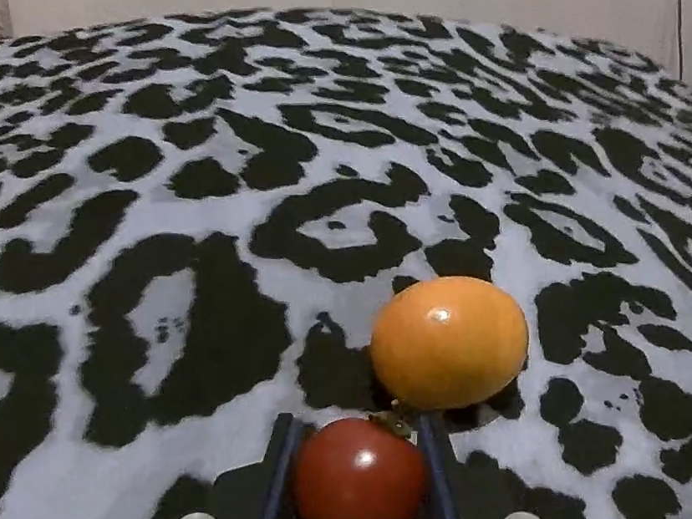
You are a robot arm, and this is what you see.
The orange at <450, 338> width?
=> about 4.4 cm
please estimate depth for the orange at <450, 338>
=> about 12.9 cm
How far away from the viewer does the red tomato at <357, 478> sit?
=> about 10.0 cm
